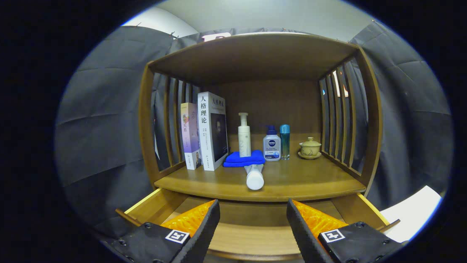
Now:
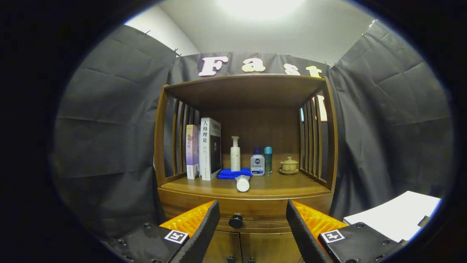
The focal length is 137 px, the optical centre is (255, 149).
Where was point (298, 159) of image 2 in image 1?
[320, 139]
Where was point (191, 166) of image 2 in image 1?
[189, 153]
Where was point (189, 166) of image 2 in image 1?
[188, 154]
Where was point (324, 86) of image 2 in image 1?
[356, 53]
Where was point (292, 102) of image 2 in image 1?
[313, 72]
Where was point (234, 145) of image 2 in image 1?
[243, 123]
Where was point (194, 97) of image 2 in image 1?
[188, 70]
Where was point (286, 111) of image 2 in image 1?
[304, 83]
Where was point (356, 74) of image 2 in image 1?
[374, 54]
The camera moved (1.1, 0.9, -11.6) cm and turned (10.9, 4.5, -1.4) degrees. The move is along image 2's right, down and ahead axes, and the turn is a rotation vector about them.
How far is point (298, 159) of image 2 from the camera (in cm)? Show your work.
In image 1: (320, 139)
Lens distortion: too large to triangulate
Depth by eye ≈ 68.7 cm
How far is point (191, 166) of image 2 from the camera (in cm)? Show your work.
In image 1: (189, 153)
Lens distortion: too large to triangulate
Depth by eye ≈ 48.7 cm
